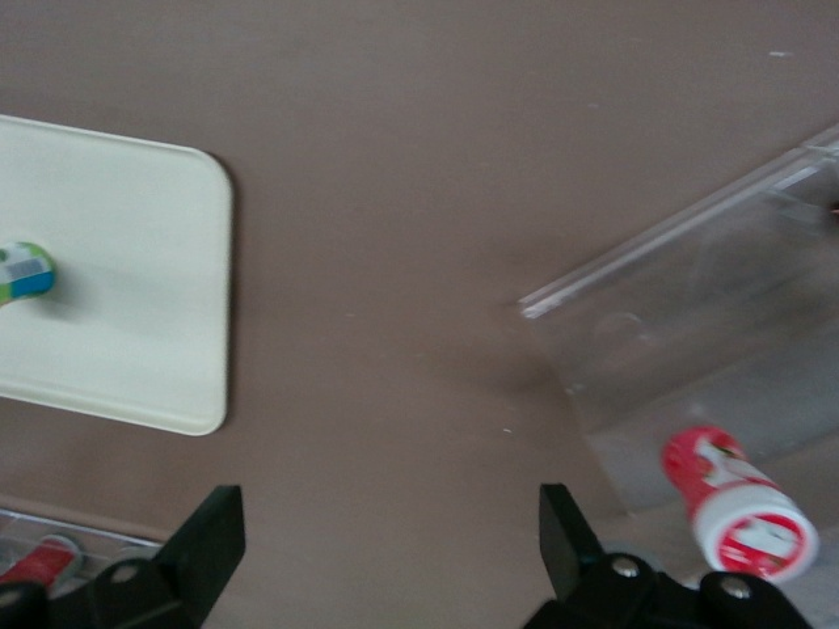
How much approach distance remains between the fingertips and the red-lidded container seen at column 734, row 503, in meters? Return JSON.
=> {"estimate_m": 0.107}
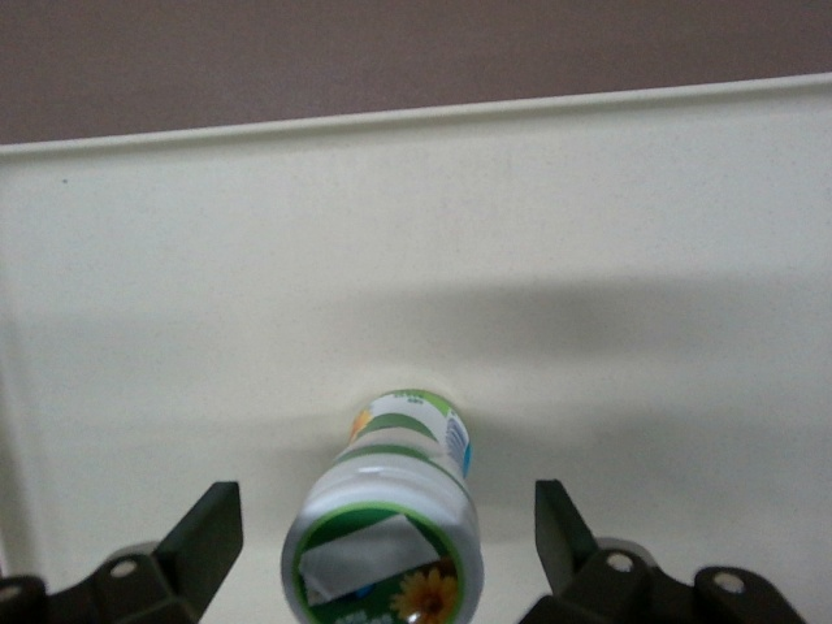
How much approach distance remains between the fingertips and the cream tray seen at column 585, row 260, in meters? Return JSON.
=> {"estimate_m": 0.052}
